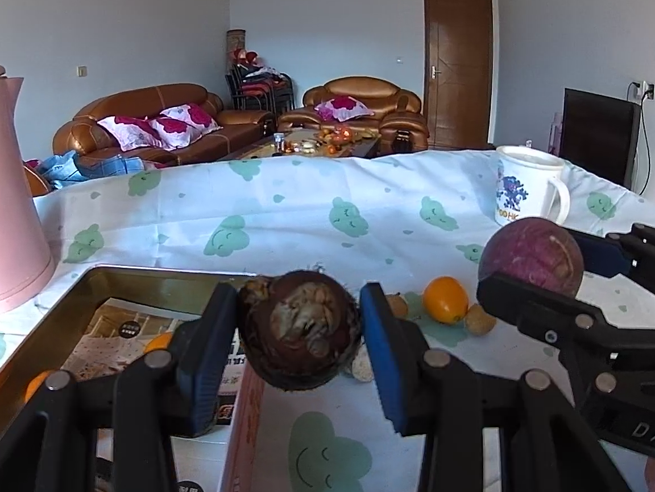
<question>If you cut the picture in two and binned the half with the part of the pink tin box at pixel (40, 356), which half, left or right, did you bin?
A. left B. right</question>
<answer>A.</answer>
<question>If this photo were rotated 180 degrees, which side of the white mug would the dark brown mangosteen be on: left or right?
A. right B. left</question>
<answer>A.</answer>
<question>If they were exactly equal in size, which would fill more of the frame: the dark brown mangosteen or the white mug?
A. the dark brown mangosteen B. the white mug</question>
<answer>A.</answer>
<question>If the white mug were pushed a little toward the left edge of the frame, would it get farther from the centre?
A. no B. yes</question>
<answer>A.</answer>
